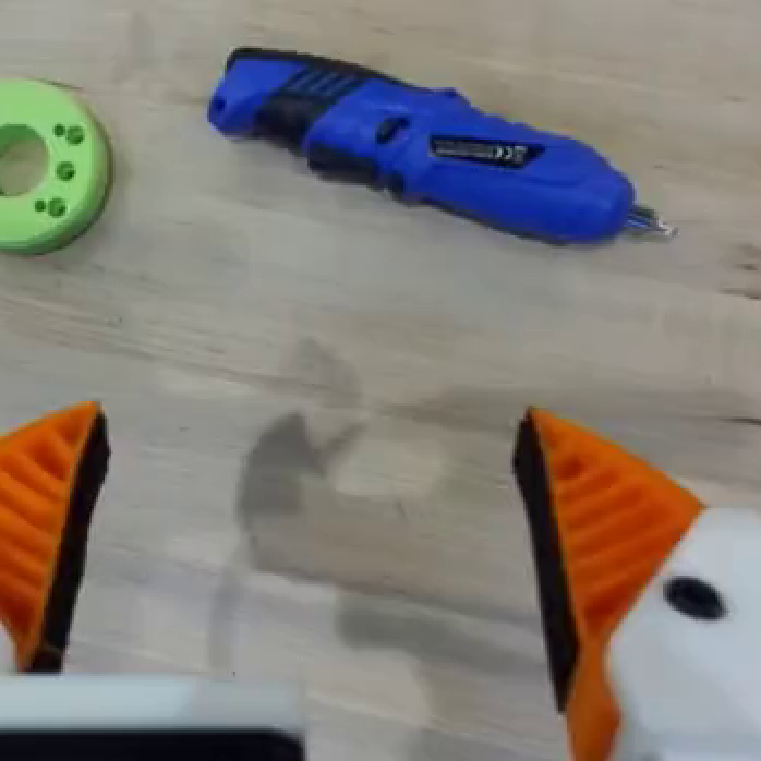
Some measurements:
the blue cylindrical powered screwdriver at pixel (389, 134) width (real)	5.1 cm
